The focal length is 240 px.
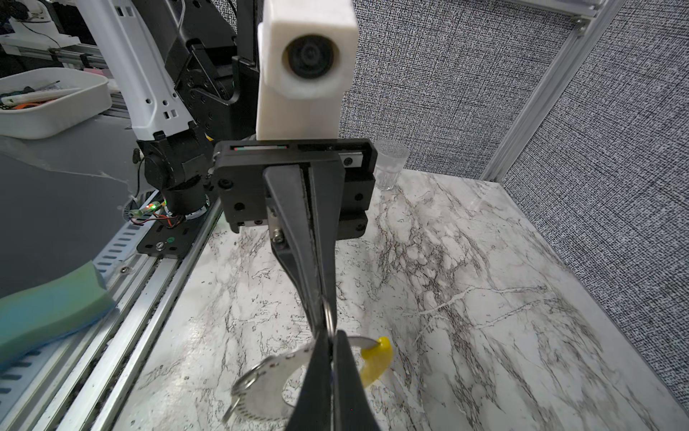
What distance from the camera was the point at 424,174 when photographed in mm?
680

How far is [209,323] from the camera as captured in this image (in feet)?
1.03

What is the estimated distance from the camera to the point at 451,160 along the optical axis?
2.454ft

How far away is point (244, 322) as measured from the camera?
0.32 m

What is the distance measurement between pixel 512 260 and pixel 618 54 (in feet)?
1.46

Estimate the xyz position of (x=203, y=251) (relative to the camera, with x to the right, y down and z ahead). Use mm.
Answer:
(-211, 67, 390)

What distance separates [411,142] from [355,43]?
0.67 m

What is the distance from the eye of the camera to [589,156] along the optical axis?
0.52 meters

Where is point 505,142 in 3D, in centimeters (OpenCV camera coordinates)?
(50.1, -17.8, 70.4)

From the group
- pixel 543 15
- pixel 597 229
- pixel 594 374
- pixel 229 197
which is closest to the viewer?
pixel 229 197

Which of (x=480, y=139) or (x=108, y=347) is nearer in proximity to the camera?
(x=108, y=347)

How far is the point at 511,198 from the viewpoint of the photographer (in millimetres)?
694

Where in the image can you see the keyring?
(263, 388)

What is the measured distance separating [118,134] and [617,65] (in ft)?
3.60

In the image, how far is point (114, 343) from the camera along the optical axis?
28.1cm

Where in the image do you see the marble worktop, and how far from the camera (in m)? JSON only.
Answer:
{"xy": [465, 279], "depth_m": 0.431}

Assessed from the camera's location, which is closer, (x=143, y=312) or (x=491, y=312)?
(x=143, y=312)

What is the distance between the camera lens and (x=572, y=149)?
21.72 inches

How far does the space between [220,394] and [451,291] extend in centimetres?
36.1
